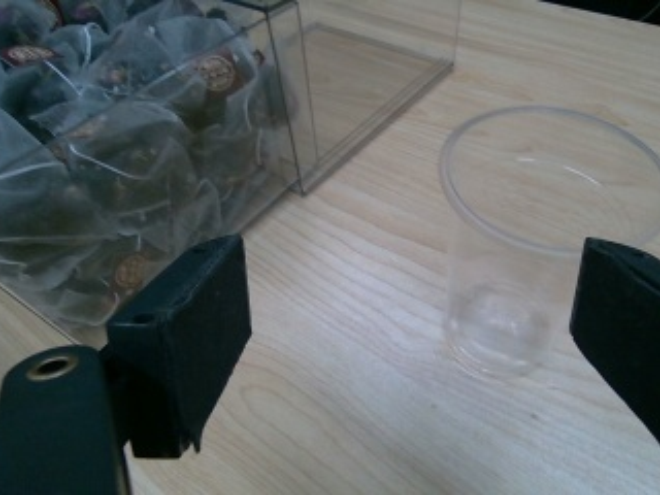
Operator: Which one is farther, camera-wise: pixel (434, 277) or pixel (135, 359)?
Robot: pixel (434, 277)
Operator: Find the depth of pixel (199, 190). (Unit: mm) Digits only.
Robot: 219
Operator: Depth reading at pixel (213, 135) in mm? Digits only.
Robot: 212
Operator: How far apart are pixel (199, 190) and pixel (213, 135) in real space, point to point in mm? Digits only.
Robot: 27
Operator: Compare the depth of pixel (430, 271) and pixel (229, 448); which is closer to the camera?
Robot: pixel (229, 448)
Operator: How far does pixel (229, 448) sit from pixel (430, 271) in mm? Digits only.
Robot: 122
